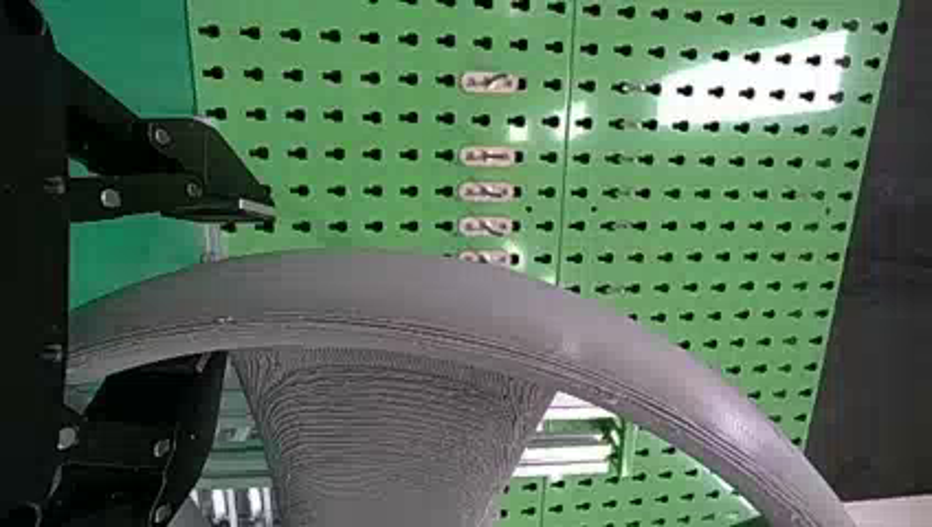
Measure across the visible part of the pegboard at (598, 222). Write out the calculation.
Physical span ~ 89.8 cm
Edge pixels: (278, 222), (851, 222)
Span in the image = 851 - 278 = 573 px
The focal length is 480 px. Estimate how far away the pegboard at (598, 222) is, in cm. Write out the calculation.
Depth = focal length * physical span / span in the image = 480 * 89.8 / 573 = 75.2 cm
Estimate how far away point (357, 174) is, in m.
0.652
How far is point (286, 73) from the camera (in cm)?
62.6
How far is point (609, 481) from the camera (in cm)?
80.9
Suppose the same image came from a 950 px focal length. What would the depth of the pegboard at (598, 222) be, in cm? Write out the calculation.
Depth = focal length * physical span / span in the image = 950 * 89.8 / 573 = 148.9 cm
